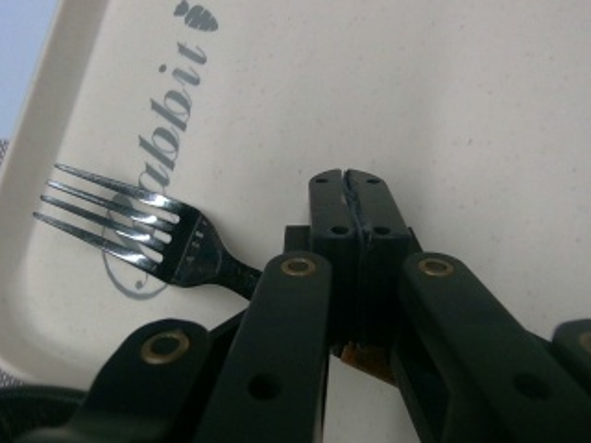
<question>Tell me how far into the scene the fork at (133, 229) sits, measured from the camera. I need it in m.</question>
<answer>around 0.133 m</answer>
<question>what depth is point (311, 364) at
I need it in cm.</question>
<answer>around 5.5 cm</answer>
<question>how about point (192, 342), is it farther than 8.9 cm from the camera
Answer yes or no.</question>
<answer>no</answer>
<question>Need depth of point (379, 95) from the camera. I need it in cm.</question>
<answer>around 11.5 cm</answer>
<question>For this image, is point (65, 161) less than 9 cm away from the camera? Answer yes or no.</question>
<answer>no</answer>
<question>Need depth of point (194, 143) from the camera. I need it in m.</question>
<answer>around 0.132 m</answer>
